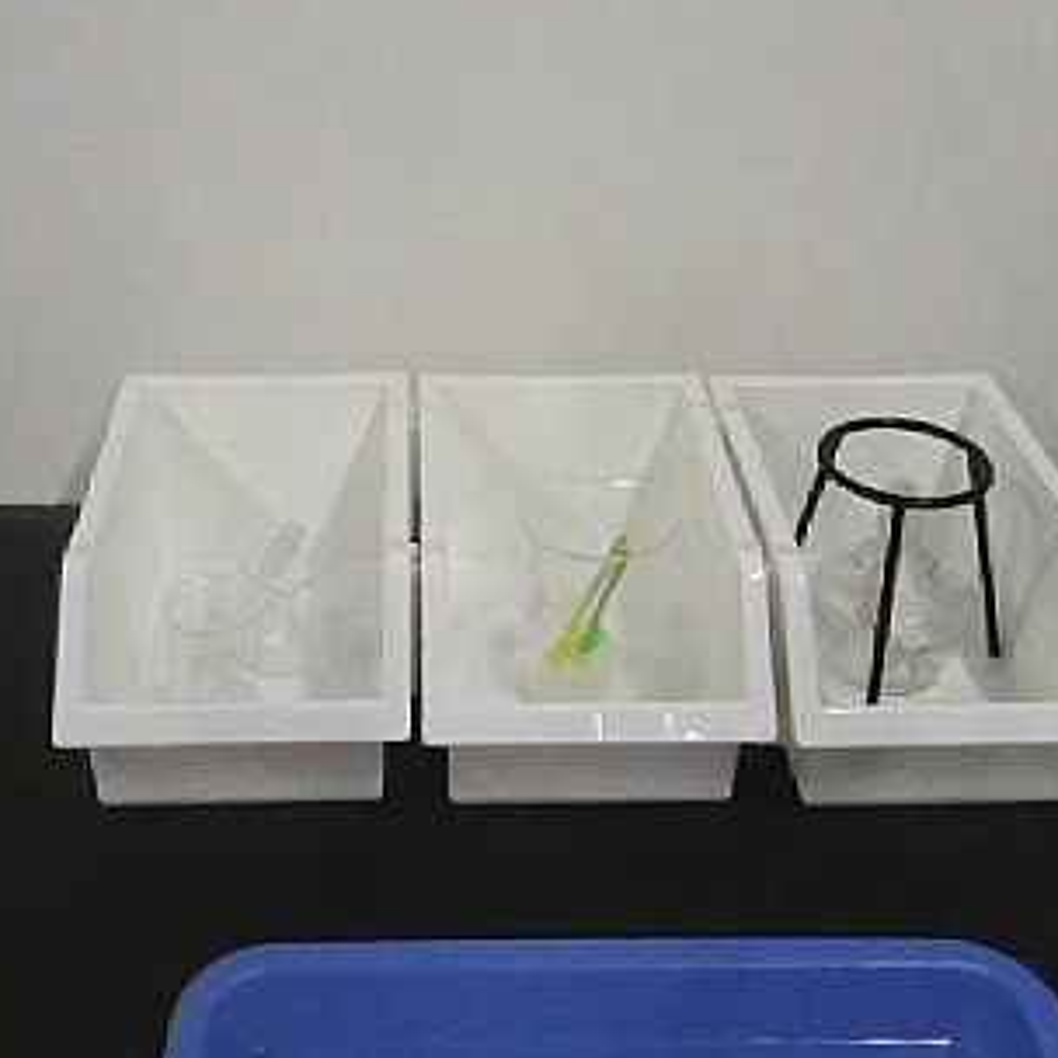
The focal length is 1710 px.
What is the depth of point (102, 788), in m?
0.772
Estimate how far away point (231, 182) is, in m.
0.939
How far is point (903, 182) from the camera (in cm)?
94.6
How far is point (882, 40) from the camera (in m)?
0.913
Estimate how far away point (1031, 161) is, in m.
0.950
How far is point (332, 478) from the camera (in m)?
0.940
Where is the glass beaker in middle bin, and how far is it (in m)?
(586, 562), 0.940 m
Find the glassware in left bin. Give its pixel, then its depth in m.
(245, 635), 0.854 m
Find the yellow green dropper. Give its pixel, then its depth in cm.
(582, 638), 85.8 cm
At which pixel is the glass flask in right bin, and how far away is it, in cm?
(934, 656), 86.6 cm
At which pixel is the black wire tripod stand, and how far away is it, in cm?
(830, 478), 92.7 cm
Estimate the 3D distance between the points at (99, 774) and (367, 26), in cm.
40.5
